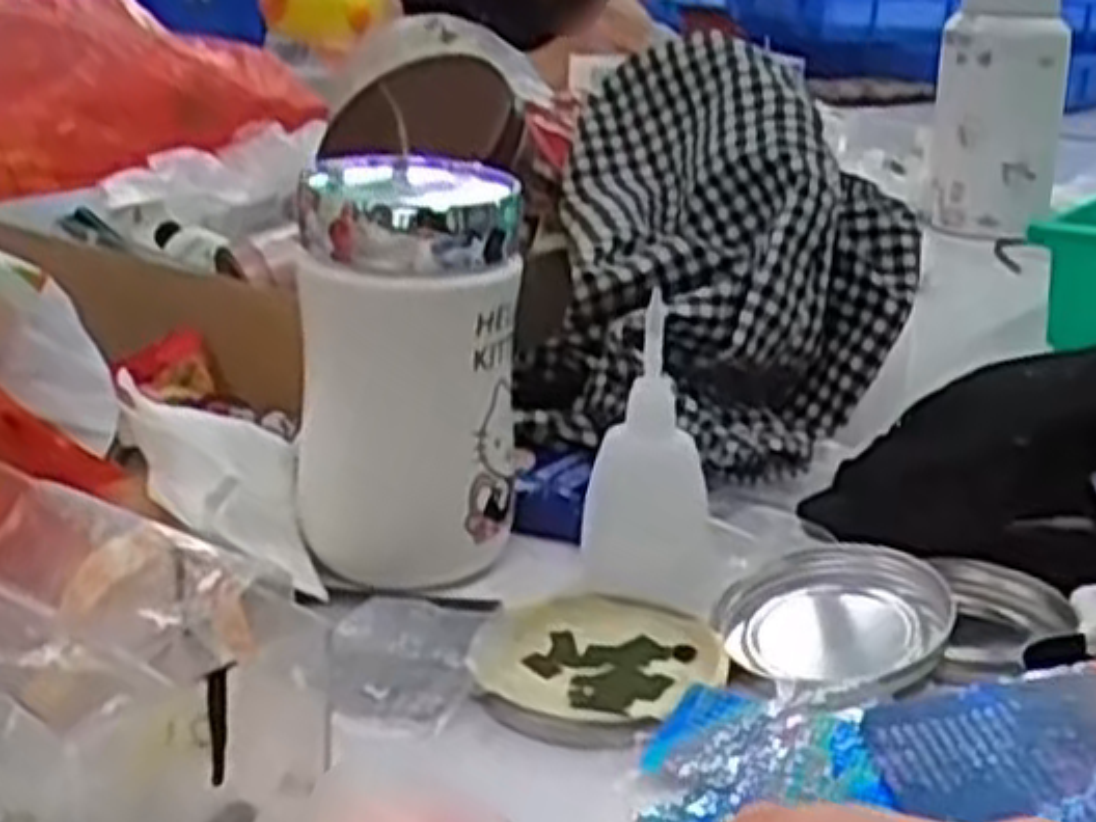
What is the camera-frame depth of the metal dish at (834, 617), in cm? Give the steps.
Opposite edges: (713, 611), (955, 621)
Actual size across the view ≈ 8.0 cm
Size in the image = sqrt((955 - 713)^2 + (621 - 611)^2) = 242 px
Focal length ≈ 1490 px
Depth = focal length * actual size / size in the image = 1490 * 8.0 / 242 = 49.3 cm
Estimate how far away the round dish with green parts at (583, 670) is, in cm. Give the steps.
Opposite edges: (474, 641), (727, 682)
Actual size across the view ≈ 8.2 cm
Size in the image = sqrt((727 - 474)^2 + (682 - 641)^2) = 256 px
Depth = focal length * actual size / size in the image = 1490 * 8.2 / 256 = 47.7 cm
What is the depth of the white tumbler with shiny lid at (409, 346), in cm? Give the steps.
Opposite edges: (409, 156), (409, 592)
Actual size across the view ≈ 15.4 cm
Size in the image = 592 - 156 = 436 px
Depth = focal length * actual size / size in the image = 1490 * 15.4 / 436 = 52.6 cm
